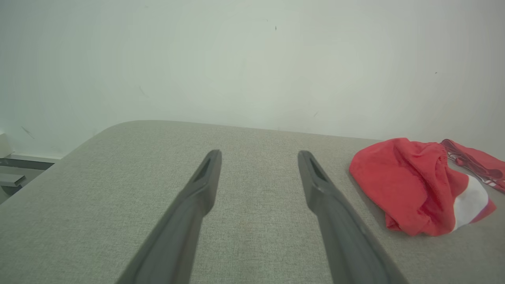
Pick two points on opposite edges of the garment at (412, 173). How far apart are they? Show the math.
True size ≈ 14.5 cm
Edges: (389, 140), (452, 231)
Size in the image = sqrt((452 - 389)^2 + (231 - 140)^2) = 111 px
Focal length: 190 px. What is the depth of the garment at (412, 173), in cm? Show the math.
Depth = focal length * true size / size in the image = 190 * 14.5 / 111 = 24.8 cm
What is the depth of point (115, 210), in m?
0.23
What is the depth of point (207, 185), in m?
0.08
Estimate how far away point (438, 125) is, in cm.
70.3
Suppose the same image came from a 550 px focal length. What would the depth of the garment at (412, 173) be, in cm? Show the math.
Depth = focal length * true size / size in the image = 550 * 14.5 / 111 = 71.8 cm
